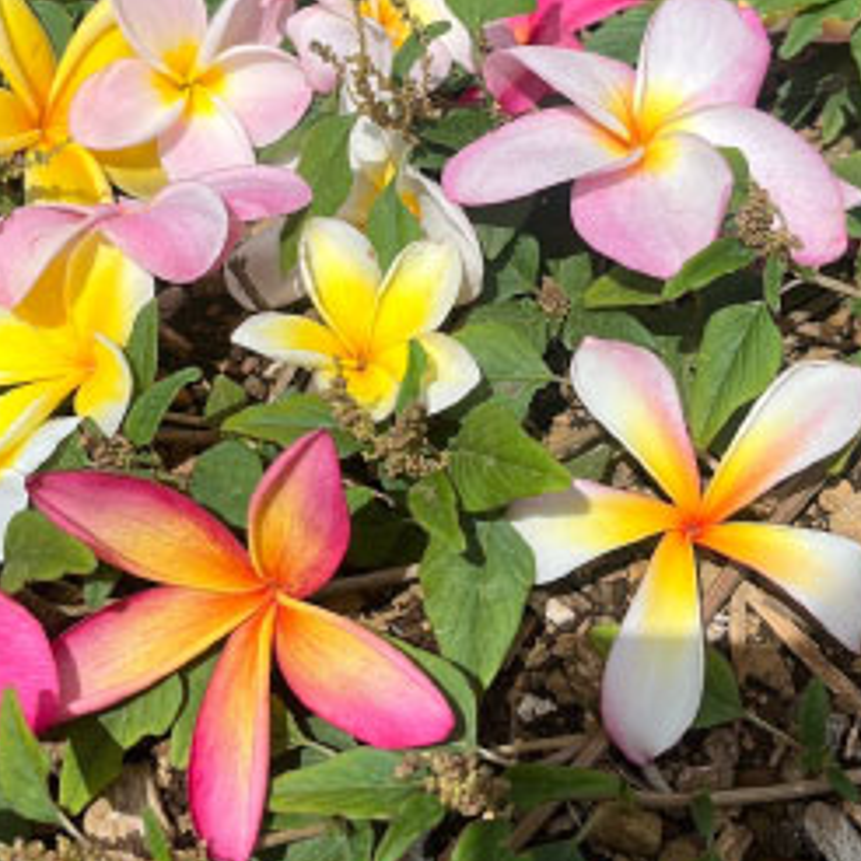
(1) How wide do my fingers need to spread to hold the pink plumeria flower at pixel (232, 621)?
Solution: The breadth of the pink plumeria flower at pixel (232, 621) is about 70 mm.
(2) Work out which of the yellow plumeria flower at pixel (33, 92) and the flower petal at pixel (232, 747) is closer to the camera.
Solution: Of the yellow plumeria flower at pixel (33, 92) and the flower petal at pixel (232, 747), the shallower in depth is the flower petal.
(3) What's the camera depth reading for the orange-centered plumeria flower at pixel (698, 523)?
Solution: Looking through the camera, the orange-centered plumeria flower at pixel (698, 523) is about 513 mm away.
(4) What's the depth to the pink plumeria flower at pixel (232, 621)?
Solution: The pink plumeria flower at pixel (232, 621) appears at a camera distance of 496 mm.
